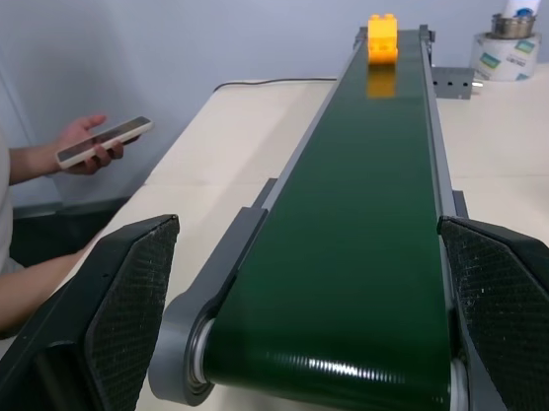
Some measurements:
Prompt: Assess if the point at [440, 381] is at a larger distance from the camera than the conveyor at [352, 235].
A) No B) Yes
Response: A

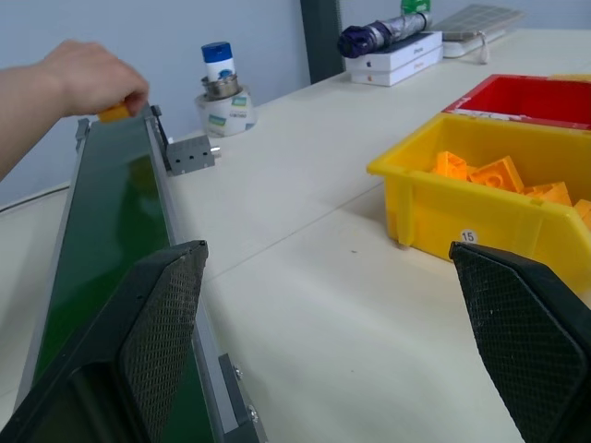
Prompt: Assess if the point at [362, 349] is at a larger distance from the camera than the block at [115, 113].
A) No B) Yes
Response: A

